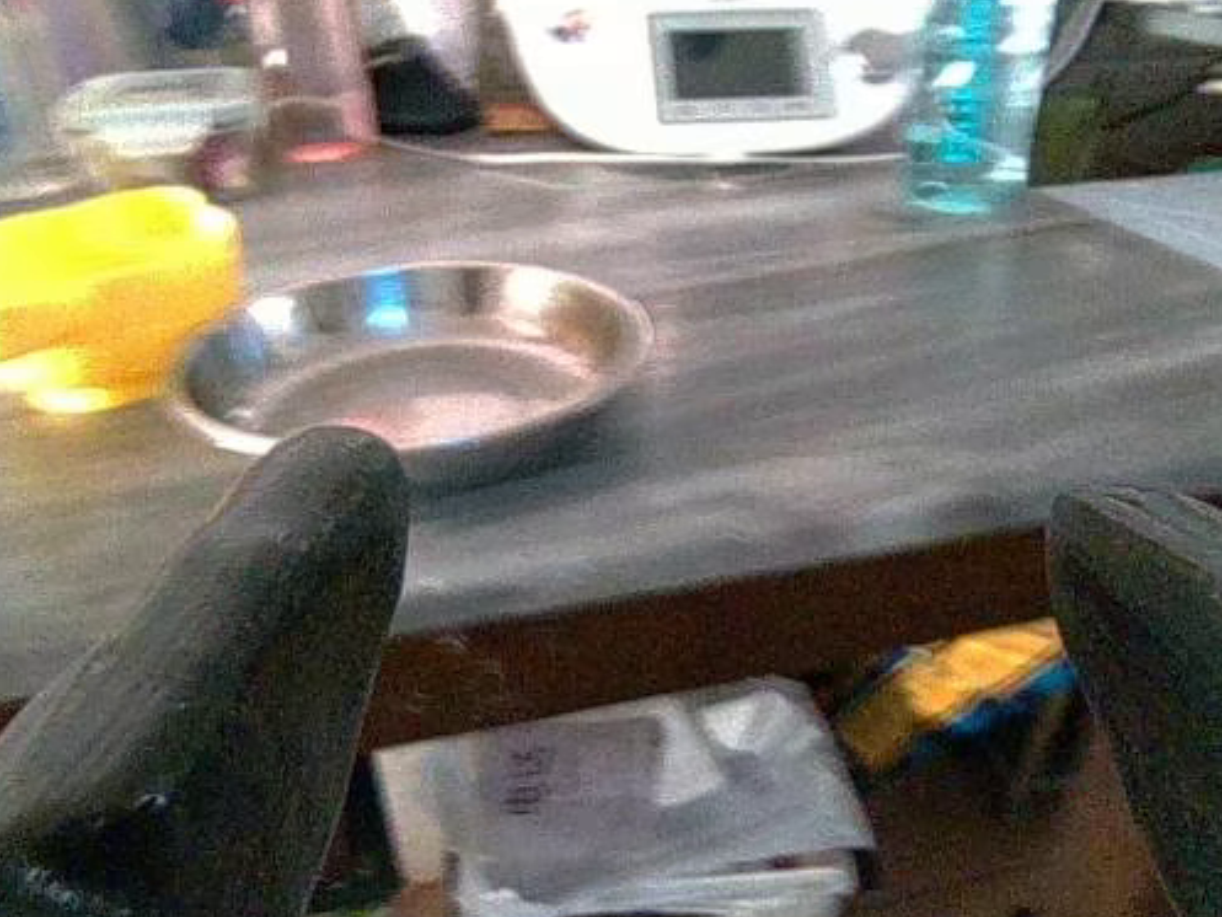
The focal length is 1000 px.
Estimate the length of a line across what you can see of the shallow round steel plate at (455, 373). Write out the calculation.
Real size ≈ 15.3 cm
Opposite edges: (175, 373), (635, 373)
Size in pixels = 635 - 175 = 460 px
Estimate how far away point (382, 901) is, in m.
0.974
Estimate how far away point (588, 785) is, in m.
0.786
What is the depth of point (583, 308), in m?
0.395
